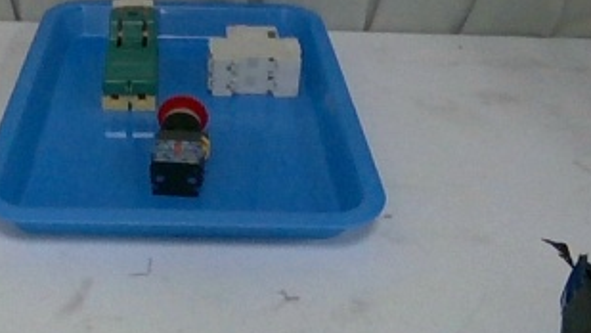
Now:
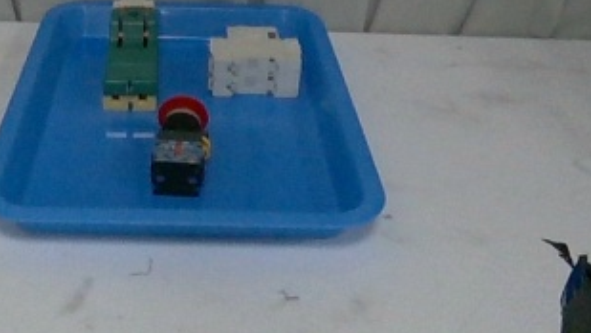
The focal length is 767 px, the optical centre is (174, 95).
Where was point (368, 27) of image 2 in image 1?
[368, 26]
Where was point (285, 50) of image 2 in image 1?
[285, 49]
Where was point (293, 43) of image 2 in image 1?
[293, 42]
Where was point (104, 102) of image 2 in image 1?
[103, 102]
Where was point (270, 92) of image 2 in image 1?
[270, 92]
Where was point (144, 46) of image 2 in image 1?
[143, 46]
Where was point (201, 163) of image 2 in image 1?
[201, 163]
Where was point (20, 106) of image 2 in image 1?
[19, 106]
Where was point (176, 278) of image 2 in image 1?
[176, 278]
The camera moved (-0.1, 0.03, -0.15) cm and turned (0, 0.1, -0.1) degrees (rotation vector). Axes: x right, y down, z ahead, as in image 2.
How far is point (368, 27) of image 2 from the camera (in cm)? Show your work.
Same point in image 1: (368, 26)
Lens distortion: small
With the camera's turn undone = (368, 26) rotated by (0, -0.1, 0.1) degrees = (367, 26)
Disparity in x = 367 - 368 = -1 px, too small to triangulate
Depth by eye ≈ 76.1 cm
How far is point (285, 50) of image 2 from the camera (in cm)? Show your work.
Same point in image 1: (285, 49)
Lens distortion: small
With the camera's turn undone = (285, 49) rotated by (0, -0.1, 0.1) degrees = (284, 49)
Disparity in x = 284 - 285 = -1 px, too small to triangulate
Depth by eye ≈ 63.8 cm
